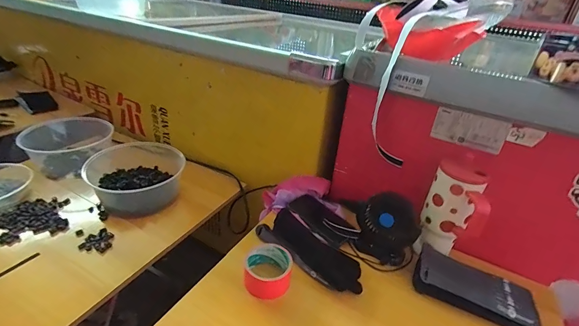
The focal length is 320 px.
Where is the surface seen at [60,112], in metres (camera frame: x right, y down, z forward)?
(-0.911, -0.201, 1.262)

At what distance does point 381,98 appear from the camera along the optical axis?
65.0 centimetres

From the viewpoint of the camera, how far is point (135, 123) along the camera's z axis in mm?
1235

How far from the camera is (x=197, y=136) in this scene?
3.994ft

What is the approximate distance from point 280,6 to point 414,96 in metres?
2.033

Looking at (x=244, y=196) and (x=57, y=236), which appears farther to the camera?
(x=244, y=196)

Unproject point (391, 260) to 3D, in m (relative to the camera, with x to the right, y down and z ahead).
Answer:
(0.211, 0.202, 0.655)

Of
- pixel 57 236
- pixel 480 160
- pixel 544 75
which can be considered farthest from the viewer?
pixel 57 236

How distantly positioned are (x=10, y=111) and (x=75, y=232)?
728 millimetres

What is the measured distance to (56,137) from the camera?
1970mm

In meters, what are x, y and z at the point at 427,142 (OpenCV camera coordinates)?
(0.289, -0.044, 0.662)

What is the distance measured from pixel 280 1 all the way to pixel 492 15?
199.0cm

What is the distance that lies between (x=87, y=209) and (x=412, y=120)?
2.648ft

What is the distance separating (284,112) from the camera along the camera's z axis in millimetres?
1472

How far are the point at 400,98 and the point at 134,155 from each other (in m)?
0.805

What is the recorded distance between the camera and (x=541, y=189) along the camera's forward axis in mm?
584

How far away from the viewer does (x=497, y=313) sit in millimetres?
553

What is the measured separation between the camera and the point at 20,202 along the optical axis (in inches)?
30.82

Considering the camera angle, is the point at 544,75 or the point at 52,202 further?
the point at 52,202

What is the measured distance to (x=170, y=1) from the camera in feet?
7.630

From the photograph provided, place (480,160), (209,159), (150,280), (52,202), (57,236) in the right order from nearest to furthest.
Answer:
(480,160), (57,236), (52,202), (150,280), (209,159)

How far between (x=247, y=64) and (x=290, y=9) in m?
1.346

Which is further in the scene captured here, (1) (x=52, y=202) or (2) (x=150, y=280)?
(2) (x=150, y=280)
